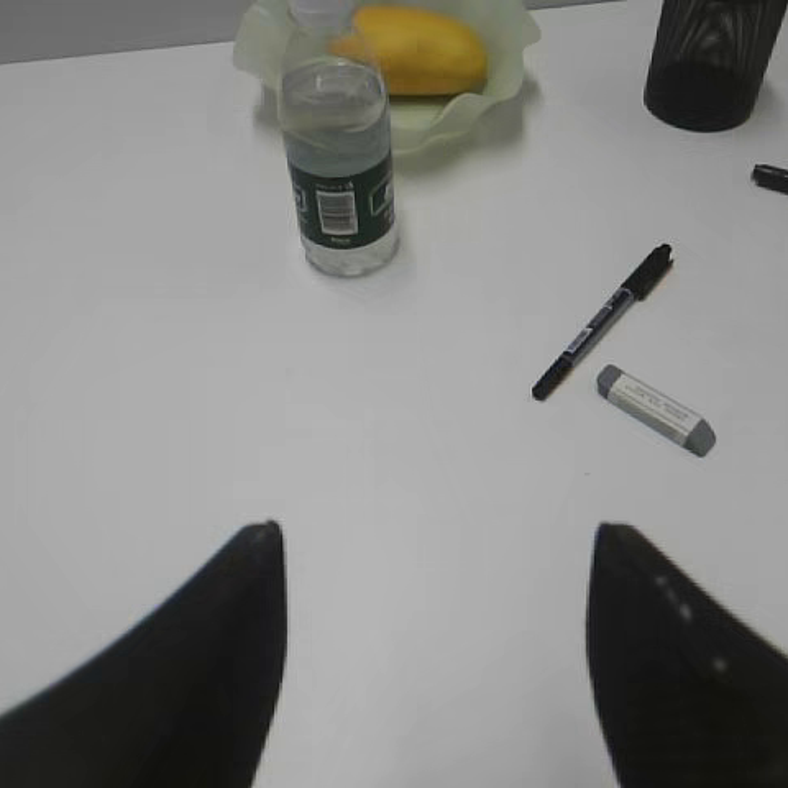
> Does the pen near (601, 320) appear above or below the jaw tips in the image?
above
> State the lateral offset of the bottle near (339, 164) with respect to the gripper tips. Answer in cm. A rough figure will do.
5 cm to the left
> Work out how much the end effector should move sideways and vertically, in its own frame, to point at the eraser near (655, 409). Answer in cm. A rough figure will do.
12 cm to the right; 10 cm down
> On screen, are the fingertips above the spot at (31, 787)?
yes
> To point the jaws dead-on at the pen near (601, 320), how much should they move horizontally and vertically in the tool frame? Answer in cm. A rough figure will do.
10 cm to the right; 7 cm down
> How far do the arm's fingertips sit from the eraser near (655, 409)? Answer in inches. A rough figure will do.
12 in
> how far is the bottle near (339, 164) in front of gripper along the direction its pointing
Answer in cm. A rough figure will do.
34 cm
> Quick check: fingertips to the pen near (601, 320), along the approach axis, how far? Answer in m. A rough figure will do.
0.33 m
